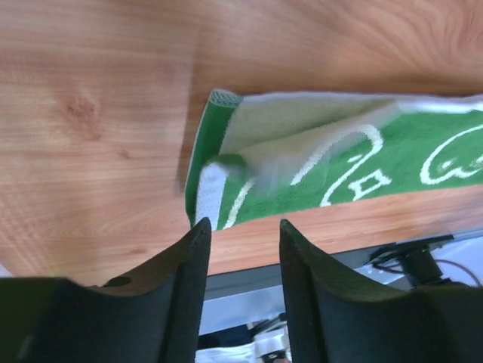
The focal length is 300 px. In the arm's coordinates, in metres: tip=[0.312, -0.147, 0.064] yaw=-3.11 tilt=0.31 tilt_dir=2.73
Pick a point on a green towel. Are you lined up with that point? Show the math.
Green towel: at (314, 149)
Spot straight below the gripper: (227, 167)
Gap right in the picture ≈ 0.058 m
Gap up in the picture ≈ -0.009 m, after correcting for the viewing angle (in raw pixels, the point is above the landing spot)
Picture right, in the arm's axes = (cos(yaw), sin(yaw)) = (cos(-3.11), sin(-3.11)) = (-1.000, -0.032)
Picture up, in the arm's axes = (-sin(yaw), cos(yaw)) = (0.032, -1.000)
Move = gap right × picture right + gap up × picture up = 0.058 × (-1.000, -0.032) + (-0.009) × (0.032, -1.000) = (-0.058, 0.007) m
Goal = tip + move = (0.312, -0.147) + (-0.058, 0.007) = (0.254, -0.140) m
Length of the move = √((-0.058)² + 0.007²) = 0.058 m
Lined up (within 0.02 m)? 0.058 ≥ 0.02, so no
